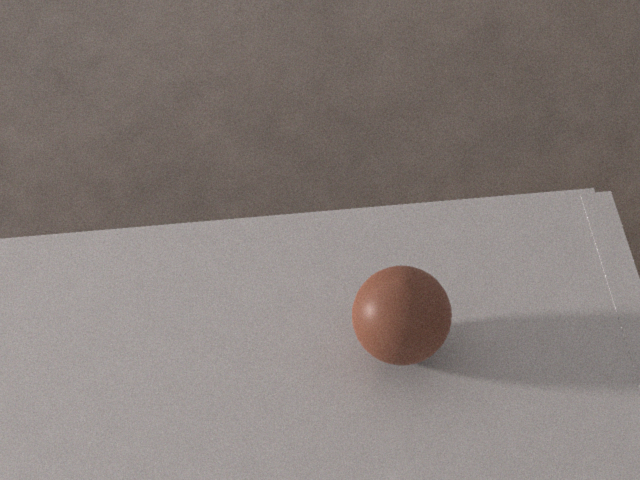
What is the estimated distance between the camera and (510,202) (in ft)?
2.564

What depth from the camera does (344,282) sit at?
747 millimetres

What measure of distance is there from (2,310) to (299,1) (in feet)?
1.724

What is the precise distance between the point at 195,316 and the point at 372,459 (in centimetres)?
11.1

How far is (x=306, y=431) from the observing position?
689 mm

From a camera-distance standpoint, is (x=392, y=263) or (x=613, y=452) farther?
(x=392, y=263)

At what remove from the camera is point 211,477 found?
0.673 m

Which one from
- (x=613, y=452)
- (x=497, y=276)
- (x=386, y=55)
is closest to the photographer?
(x=613, y=452)

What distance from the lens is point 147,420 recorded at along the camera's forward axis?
2.277ft

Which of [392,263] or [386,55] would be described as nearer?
[392,263]

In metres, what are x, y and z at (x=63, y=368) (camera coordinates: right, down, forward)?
(-0.111, 0.056, 0.714)

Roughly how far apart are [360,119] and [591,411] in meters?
0.644

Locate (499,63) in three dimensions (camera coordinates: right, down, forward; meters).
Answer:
(0.144, -0.142, 1.322)

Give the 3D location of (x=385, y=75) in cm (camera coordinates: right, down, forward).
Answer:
(5.1, -12.9, 128.7)

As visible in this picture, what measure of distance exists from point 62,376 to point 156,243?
0.087 meters

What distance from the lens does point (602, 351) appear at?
71.7 centimetres

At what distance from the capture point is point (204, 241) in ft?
2.515

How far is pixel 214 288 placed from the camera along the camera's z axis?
0.746 m

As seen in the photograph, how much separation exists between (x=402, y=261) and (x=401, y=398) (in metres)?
0.080

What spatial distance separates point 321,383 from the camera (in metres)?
0.707

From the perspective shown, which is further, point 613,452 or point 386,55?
point 386,55

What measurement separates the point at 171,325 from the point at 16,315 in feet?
0.230

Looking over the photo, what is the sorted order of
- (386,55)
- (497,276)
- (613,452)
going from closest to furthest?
1. (613,452)
2. (497,276)
3. (386,55)
